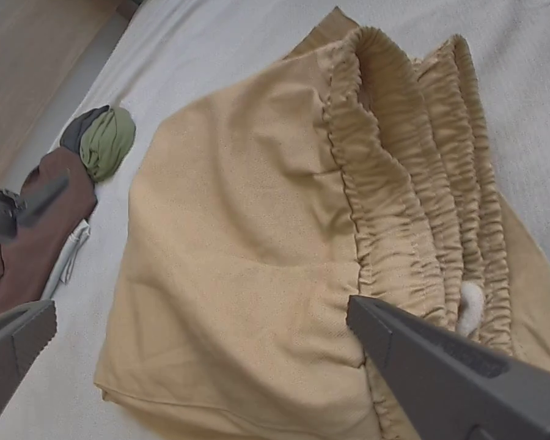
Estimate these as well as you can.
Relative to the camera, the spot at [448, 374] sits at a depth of 6.4 centimetres.
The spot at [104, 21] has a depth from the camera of 95.1 centimetres.
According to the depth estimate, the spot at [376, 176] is 13.2 centimetres from the camera.
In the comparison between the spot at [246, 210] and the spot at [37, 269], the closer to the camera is the spot at [246, 210].
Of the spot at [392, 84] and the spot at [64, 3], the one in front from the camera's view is the spot at [392, 84].
